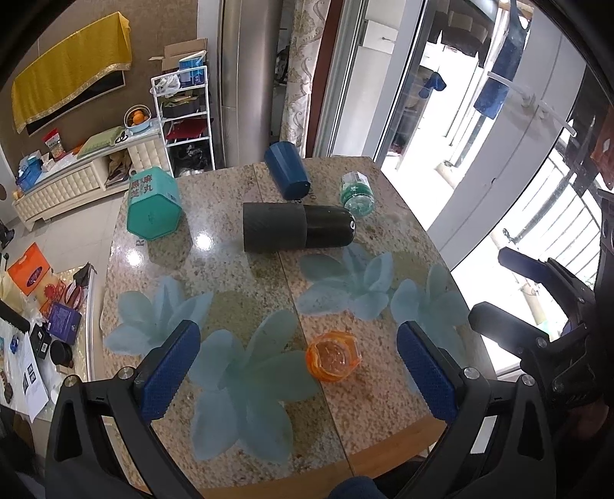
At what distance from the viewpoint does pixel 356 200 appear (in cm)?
42.1

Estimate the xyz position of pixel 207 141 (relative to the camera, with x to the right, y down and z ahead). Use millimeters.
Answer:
(-645, -768, 1365)

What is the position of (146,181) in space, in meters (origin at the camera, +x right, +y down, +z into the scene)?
(-0.264, -0.125, 0.322)

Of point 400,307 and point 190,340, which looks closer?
point 190,340

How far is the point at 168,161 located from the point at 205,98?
1.749 ft

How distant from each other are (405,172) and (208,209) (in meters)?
1.988

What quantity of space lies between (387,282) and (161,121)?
4.801 ft

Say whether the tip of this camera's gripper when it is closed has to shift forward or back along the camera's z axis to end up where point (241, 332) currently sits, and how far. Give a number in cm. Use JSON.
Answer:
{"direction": "forward", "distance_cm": 18.2}

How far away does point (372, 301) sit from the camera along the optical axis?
1.194ft

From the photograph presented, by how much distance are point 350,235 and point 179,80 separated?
132.9 centimetres

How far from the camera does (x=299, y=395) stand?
273mm

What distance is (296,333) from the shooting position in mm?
322

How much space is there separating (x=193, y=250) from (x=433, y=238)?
768 mm

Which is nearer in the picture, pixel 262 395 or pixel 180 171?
pixel 262 395

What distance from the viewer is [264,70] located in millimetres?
1054

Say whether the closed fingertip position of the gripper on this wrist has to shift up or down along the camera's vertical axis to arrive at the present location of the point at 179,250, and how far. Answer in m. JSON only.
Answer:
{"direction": "up", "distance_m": 0.044}

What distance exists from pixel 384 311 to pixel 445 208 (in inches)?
20.92

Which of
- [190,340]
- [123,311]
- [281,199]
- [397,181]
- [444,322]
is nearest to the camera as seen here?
[190,340]

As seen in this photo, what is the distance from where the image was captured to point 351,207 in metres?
0.433

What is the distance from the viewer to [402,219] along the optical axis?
48.4cm

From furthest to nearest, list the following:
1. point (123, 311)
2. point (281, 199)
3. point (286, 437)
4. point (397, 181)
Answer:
point (397, 181) > point (281, 199) > point (123, 311) > point (286, 437)

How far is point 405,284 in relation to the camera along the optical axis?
15.35 inches

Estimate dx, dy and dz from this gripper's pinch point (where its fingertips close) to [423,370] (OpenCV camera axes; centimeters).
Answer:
(5.1, 1.3, -5.0)

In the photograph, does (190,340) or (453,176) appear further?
(453,176)

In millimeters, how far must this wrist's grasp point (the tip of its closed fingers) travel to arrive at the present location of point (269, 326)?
209

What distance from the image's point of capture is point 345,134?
5.013ft

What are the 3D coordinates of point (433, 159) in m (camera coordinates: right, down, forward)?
(1.410, -1.024, 2.097)
